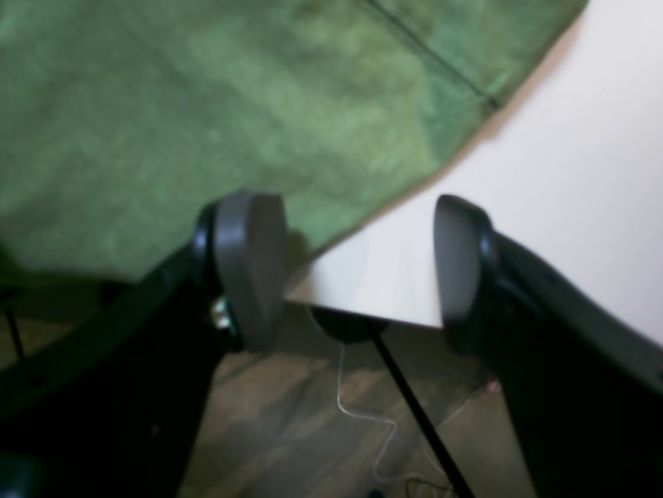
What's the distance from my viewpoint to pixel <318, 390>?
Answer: 41.4 inches
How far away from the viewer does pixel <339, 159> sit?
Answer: 4.8 inches
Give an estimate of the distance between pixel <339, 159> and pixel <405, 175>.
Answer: 0.9 inches
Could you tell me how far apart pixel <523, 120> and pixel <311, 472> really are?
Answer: 48.8 inches
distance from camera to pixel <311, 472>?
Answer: 44.7 inches
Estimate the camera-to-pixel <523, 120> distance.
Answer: 5.1 inches
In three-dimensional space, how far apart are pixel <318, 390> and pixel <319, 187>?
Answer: 40.0 inches
